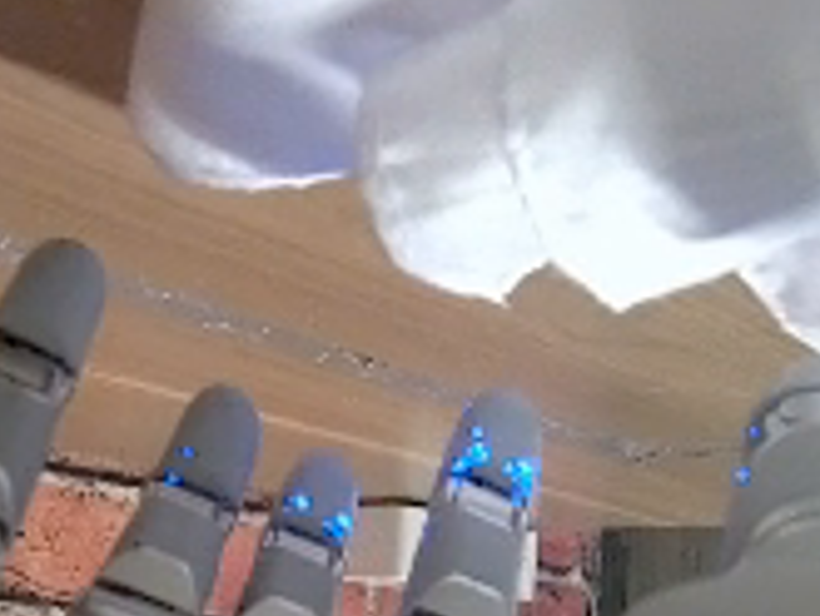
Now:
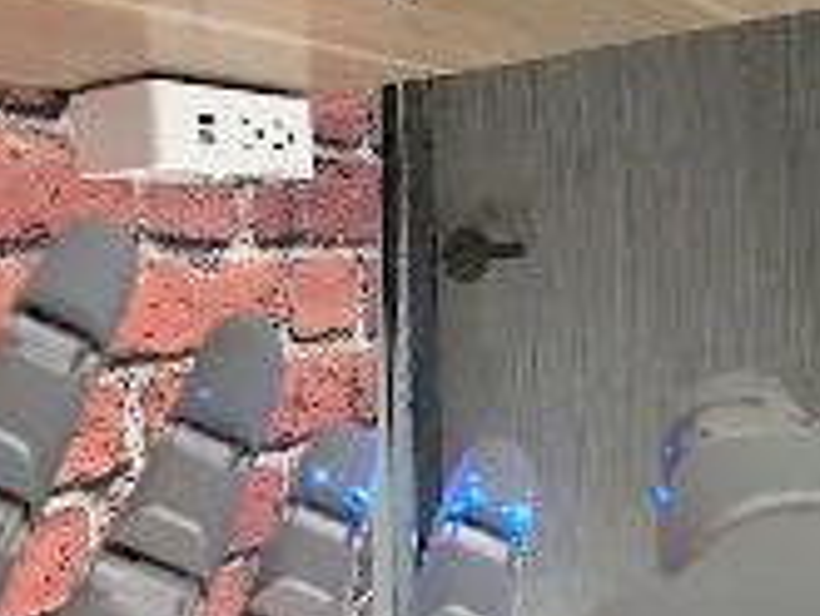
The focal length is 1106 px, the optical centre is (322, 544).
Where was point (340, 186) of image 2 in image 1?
[552, 606]
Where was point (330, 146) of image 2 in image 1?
[546, 570]
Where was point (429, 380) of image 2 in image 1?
out of view
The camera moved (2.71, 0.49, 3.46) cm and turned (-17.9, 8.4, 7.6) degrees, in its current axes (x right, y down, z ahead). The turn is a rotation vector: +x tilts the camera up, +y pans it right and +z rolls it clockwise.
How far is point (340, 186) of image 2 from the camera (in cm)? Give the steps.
Same point in image 1: (552, 606)
Lens distortion: small, but non-square pixels can throw off triangulation
Estimated depth: about 85.3 cm
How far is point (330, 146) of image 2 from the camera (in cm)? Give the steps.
Same point in image 1: (546, 570)
Lens distortion: small, but non-square pixels can throw off triangulation
Estimated depth: about 83.2 cm
